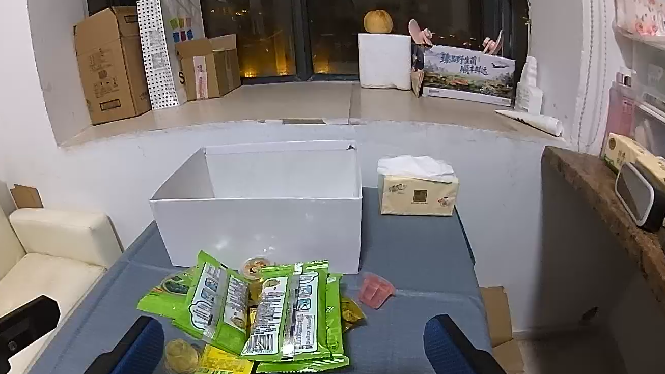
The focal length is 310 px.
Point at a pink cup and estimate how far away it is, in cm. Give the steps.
Pixel: (375, 290)
Opposite edges: (368, 306), (382, 277)
Size in pixels = √((382 − 368)² + (306 − 277)²) = 32 px
Physical size ≈ 3.9 cm
Distance from the camera = focal length × physical size / size in pixels = 310 × 3.9 / 32 = 37.8 cm
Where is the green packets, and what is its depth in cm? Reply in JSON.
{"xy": [277, 314], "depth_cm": 28.6}
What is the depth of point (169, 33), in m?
0.806
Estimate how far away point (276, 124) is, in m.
0.637
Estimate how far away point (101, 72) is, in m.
0.801
